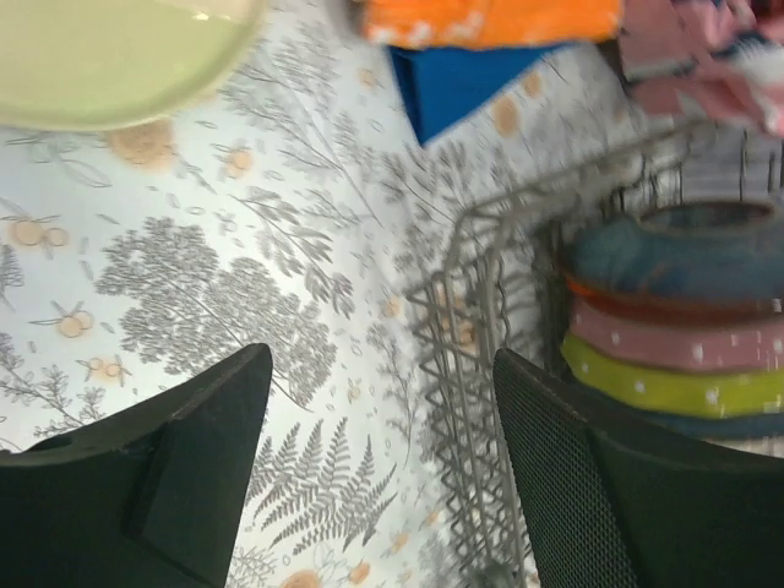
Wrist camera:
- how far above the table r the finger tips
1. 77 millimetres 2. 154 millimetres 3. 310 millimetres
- 2
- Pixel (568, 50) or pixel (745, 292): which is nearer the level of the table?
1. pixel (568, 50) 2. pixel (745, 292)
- 1
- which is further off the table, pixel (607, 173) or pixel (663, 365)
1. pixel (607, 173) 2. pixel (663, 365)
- 2
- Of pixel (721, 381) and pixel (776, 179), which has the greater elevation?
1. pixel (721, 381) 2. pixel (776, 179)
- 1
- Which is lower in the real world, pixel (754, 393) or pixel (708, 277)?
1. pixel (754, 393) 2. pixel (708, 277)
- 2
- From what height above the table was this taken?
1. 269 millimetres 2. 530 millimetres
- 1
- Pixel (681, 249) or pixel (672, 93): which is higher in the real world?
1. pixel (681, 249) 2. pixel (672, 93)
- 1
